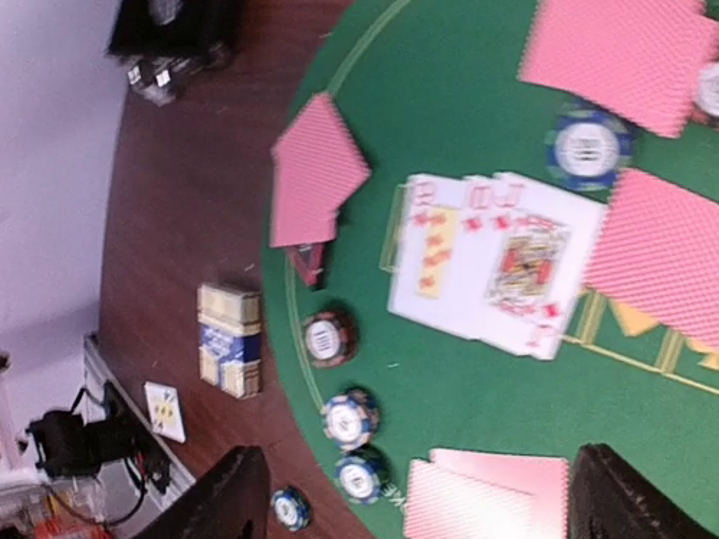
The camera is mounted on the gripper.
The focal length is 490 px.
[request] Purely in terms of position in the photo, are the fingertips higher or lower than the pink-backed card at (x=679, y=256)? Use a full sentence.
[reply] The fingertips are lower in the photo.
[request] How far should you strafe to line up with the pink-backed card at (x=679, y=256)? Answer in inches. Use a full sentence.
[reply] To line the gripper up with the pink-backed card at (x=679, y=256), it needs to move 5.0 in right.
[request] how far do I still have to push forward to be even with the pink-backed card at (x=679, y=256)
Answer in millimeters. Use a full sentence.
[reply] The approach depth from the fingertips to the pink-backed card at (x=679, y=256) is about 124 mm.
